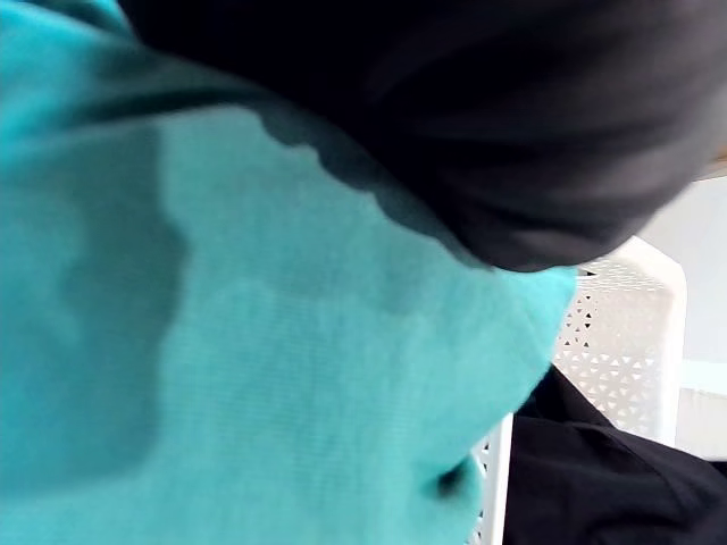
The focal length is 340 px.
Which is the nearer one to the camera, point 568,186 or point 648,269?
point 568,186

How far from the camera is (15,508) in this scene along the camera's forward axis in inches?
1.97

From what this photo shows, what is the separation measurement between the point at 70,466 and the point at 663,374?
0.38 m

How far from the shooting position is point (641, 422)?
29.5cm

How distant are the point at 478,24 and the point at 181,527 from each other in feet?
0.30

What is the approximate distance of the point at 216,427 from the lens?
6.2 cm

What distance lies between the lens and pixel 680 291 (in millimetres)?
296

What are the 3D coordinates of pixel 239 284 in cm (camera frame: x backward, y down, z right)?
(-6.3, 0.0, -2.5)

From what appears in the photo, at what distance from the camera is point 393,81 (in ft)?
0.18

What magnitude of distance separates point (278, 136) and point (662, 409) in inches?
14.48

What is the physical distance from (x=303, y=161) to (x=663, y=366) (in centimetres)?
35.7

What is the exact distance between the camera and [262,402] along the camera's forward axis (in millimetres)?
64

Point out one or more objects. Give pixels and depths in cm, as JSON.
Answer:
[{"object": "teal cloth", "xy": [228, 342], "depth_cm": 6.2}]

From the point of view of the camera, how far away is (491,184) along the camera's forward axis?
6.4cm

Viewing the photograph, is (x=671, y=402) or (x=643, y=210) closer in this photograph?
(x=643, y=210)

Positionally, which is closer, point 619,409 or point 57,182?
point 57,182

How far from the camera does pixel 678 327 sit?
0.963ft

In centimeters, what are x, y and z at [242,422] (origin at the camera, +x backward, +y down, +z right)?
(-6.3, 2.6, -2.4)
